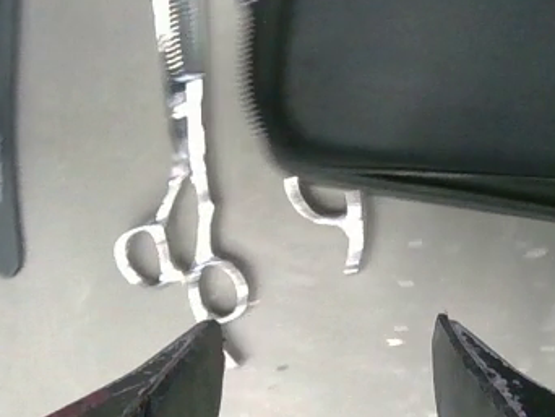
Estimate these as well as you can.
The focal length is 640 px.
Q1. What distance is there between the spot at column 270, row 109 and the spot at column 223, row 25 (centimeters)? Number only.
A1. 4.4

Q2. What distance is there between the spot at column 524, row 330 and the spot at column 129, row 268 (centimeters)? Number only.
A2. 15.4

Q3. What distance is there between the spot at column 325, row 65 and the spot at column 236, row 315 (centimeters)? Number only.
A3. 10.2

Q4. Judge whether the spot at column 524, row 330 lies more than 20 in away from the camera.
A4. no

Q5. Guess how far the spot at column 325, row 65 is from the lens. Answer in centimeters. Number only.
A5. 18.4

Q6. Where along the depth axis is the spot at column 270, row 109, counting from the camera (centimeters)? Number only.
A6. 18.9

